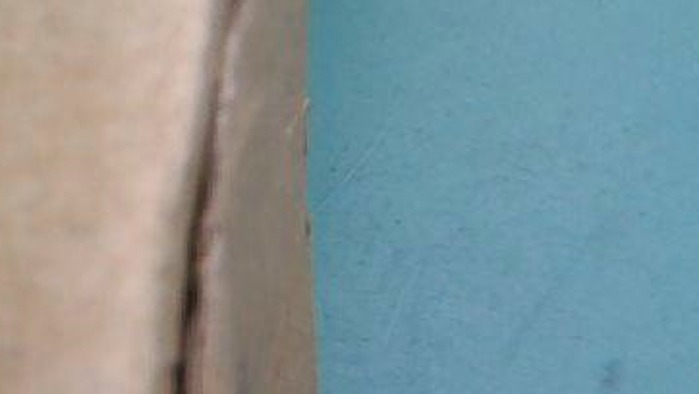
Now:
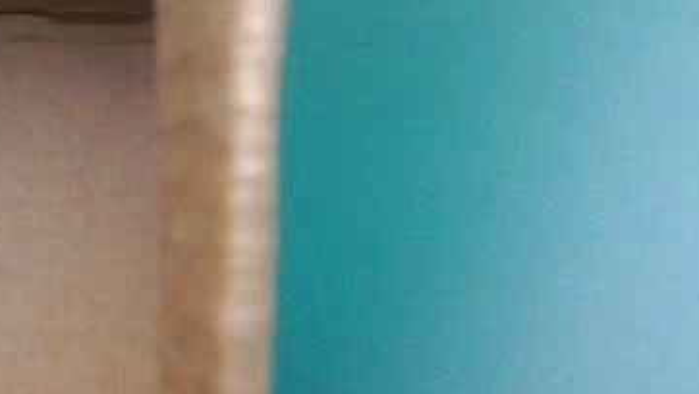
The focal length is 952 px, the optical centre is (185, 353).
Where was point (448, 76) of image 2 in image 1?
out of view
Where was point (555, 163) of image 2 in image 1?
out of view
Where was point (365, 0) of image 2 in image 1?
out of view
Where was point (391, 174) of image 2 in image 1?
out of view
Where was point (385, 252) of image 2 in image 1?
out of view
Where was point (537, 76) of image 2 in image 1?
out of view
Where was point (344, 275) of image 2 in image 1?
out of view
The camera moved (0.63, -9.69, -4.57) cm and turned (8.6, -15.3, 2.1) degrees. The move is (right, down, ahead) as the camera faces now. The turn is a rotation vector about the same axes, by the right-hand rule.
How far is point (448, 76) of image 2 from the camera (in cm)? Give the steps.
In image 1: out of view, so can't triangulate
Depth by eye ~ 48.3 cm
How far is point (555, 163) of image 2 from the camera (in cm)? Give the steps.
In image 1: out of view, so can't triangulate
Depth by eye ~ 43.9 cm
